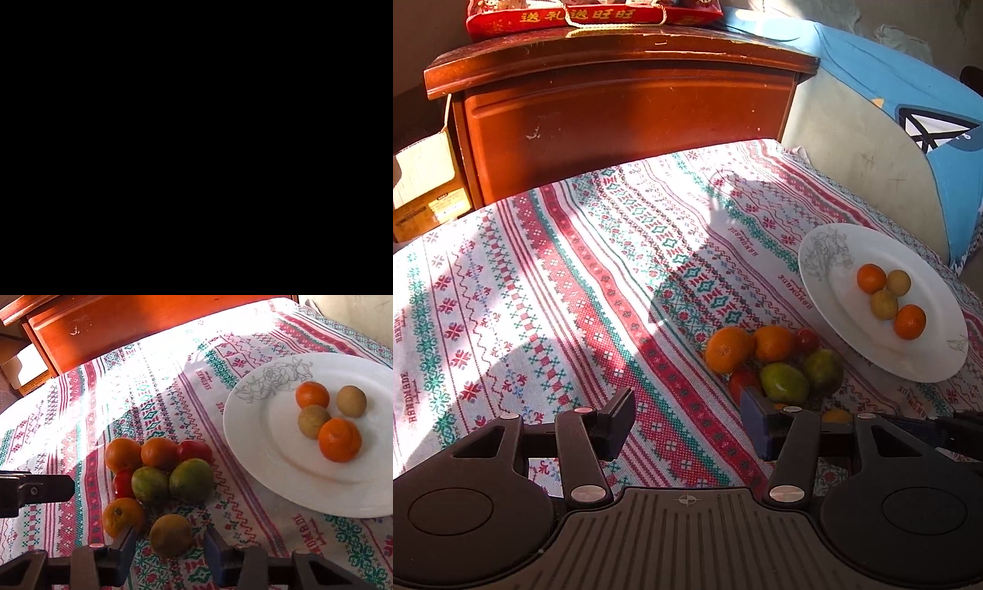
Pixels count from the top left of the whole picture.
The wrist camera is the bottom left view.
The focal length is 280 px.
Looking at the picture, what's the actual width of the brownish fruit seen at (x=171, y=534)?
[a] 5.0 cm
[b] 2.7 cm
[b]

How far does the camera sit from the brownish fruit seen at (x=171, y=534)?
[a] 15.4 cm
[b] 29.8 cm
[a]

